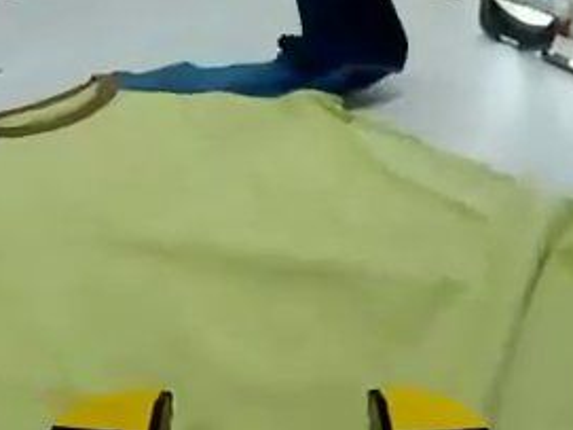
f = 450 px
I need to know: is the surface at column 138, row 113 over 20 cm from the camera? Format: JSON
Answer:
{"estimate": true}
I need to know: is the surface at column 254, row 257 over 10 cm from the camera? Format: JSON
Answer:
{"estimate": true}
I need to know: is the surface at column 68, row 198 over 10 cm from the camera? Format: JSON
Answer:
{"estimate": true}
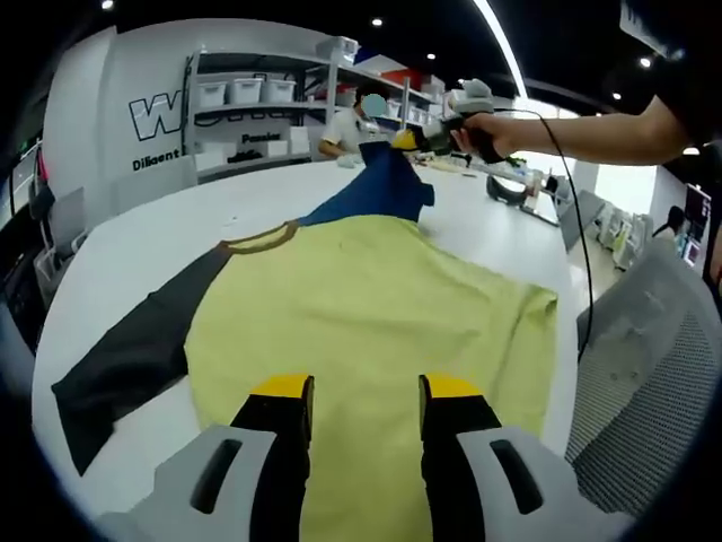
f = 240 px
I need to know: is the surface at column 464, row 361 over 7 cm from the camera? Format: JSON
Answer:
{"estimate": true}
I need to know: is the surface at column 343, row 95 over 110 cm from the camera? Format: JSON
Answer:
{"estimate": true}
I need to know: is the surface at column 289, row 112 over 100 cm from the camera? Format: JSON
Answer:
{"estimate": true}
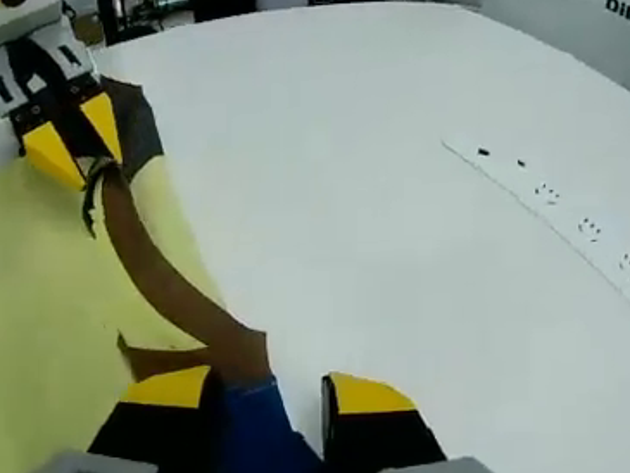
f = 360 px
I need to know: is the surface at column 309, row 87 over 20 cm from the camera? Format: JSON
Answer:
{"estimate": true}
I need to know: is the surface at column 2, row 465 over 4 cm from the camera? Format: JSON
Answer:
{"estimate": true}
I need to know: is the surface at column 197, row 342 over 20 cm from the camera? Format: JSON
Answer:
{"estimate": false}
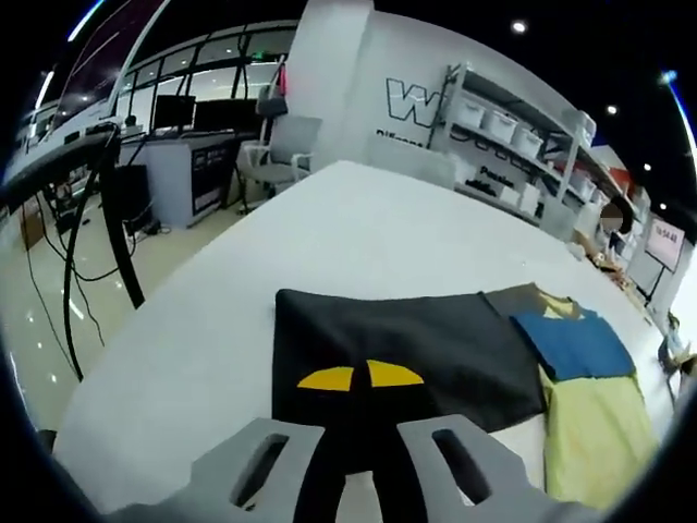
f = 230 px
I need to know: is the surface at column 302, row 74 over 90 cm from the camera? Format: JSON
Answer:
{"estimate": true}
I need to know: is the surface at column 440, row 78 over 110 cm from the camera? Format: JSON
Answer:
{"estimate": true}
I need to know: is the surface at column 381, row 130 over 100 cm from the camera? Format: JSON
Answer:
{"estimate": true}
